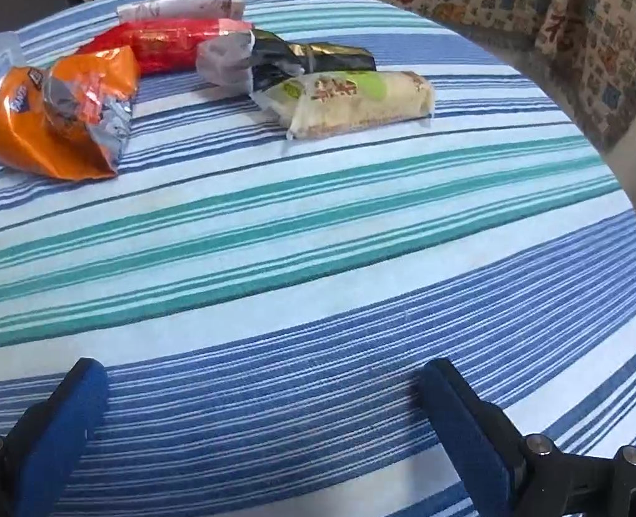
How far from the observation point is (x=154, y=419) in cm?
9.9

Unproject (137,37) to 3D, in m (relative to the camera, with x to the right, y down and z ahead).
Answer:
(-0.099, -0.128, 0.176)

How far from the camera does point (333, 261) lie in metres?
0.14

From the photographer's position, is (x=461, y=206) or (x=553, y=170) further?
(x=553, y=170)

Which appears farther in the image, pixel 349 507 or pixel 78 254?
pixel 78 254

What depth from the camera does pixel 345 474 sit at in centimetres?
9.7

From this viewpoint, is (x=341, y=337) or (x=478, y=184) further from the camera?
(x=478, y=184)

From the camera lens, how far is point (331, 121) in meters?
0.17

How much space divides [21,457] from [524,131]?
0.869 ft

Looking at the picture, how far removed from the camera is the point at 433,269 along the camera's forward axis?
139 millimetres

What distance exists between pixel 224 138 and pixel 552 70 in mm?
934

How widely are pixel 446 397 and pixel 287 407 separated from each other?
4.5 centimetres

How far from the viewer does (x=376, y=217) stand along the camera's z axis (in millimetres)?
150

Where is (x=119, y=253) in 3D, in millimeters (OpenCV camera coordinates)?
(-74, -2, 131)

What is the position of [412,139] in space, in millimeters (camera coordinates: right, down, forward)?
(48, -58, 181)

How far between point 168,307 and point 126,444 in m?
0.05

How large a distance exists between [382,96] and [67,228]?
0.15m

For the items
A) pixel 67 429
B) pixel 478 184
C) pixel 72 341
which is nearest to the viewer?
pixel 67 429

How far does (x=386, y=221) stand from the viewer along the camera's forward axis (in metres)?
0.15

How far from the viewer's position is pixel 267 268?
0.13m

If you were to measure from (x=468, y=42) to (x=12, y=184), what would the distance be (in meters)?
0.34

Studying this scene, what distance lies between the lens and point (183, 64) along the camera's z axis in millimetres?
197

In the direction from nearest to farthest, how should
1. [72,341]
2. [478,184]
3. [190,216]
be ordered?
1. [72,341]
2. [190,216]
3. [478,184]
